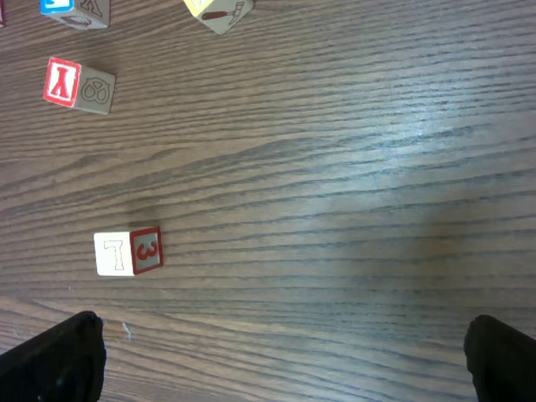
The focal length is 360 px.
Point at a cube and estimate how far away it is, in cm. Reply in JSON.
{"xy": [130, 250], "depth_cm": 23.4}
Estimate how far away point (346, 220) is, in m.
0.218
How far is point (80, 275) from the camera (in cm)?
29.1
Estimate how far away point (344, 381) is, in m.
0.225
